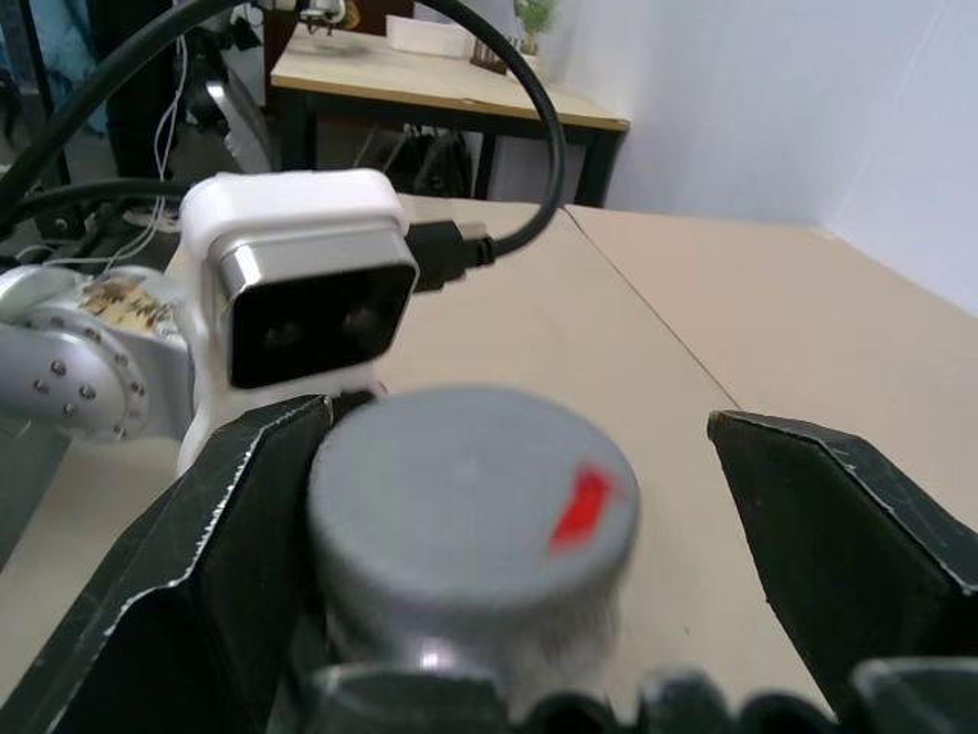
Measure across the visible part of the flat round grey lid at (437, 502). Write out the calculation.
Actual size: about 4.9 cm
Edge pixels: (309, 502), (636, 502)
Apparent size = 636 - 309 = 327 px
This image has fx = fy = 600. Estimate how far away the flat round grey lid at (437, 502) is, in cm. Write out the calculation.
Distance from the camera = focal length * actual size / apparent size = 600 * 4.9 / 327 = 9.0 cm
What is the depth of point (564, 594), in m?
0.078
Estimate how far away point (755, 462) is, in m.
0.088
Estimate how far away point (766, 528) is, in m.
0.085
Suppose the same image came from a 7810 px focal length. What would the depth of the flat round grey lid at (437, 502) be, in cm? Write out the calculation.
Distance from the camera = focal length * actual size / apparent size = 7810 * 4.9 / 327 = 117.0 cm
